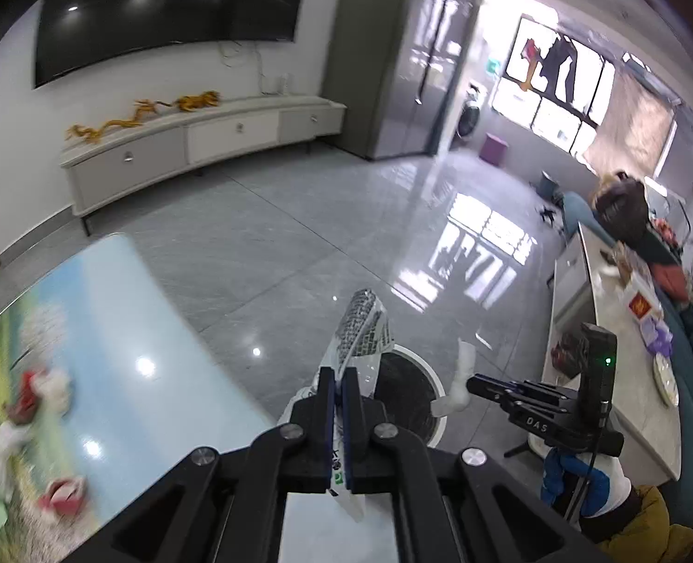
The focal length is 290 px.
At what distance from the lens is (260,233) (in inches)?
45.02

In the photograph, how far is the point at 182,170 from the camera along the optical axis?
4.020 feet

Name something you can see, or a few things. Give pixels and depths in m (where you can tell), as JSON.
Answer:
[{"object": "grey floor", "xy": [296, 229], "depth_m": 1.213}, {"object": "white bin", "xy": [412, 395], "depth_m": 0.553}, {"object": "tabletop", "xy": [110, 321], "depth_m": 0.239}, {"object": "clear plastic wrapper", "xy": [360, 327]}]

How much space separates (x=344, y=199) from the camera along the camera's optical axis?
4.919 ft

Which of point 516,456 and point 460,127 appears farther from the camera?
point 460,127

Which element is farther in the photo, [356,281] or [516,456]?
[356,281]

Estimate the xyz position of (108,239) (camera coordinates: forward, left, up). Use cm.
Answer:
(32.3, 36.5, 7.3)

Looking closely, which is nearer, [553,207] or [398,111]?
[398,111]

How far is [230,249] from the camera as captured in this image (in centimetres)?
104.1

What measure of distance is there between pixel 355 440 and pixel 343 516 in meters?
0.166

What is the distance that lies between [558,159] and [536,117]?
0.619 metres

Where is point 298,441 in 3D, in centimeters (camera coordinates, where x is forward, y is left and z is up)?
(7.2, 1.4, -4.6)

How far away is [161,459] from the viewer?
6.48 inches

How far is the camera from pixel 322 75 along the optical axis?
1793 mm

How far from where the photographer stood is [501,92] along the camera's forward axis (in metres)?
2.788

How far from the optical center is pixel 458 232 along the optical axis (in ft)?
5.017

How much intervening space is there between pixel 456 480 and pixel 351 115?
220.9cm

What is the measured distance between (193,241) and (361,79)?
1.584 m
